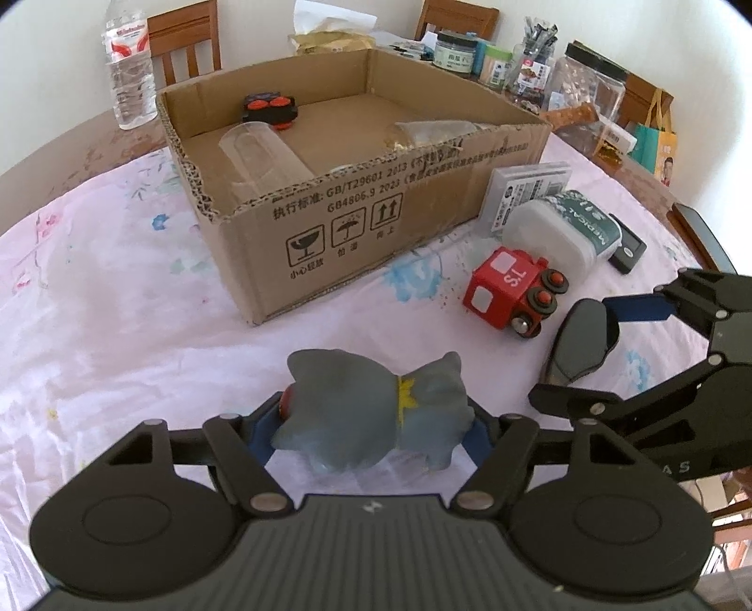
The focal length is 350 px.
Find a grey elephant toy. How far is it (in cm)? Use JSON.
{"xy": [346, 410], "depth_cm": 11.9}
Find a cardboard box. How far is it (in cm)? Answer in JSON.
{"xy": [280, 249], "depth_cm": 15.0}
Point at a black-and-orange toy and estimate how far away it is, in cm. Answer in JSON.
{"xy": [275, 109], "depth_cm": 27.0}
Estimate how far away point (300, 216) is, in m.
0.142
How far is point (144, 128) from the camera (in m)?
0.330
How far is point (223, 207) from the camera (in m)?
0.220
